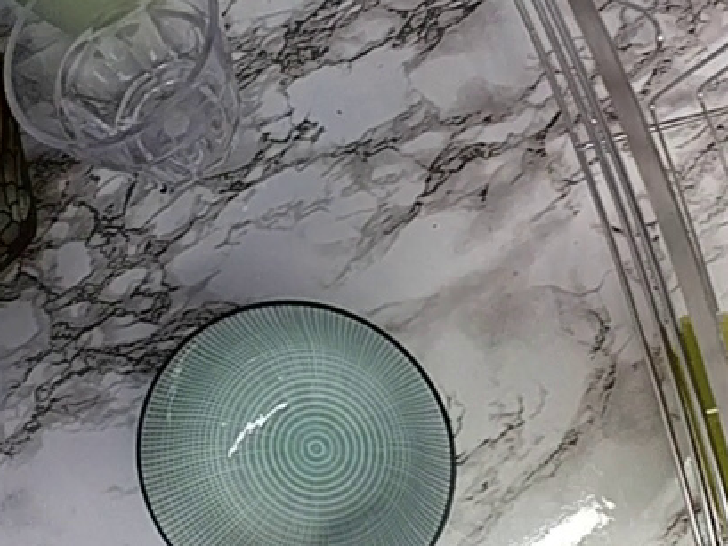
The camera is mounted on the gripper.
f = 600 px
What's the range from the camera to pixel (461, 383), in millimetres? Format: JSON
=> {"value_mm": 256}
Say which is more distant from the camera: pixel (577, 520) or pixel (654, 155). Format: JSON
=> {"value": "pixel (577, 520)"}
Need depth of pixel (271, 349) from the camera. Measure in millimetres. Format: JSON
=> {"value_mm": 230}
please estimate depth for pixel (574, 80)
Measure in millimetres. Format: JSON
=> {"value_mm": 269}
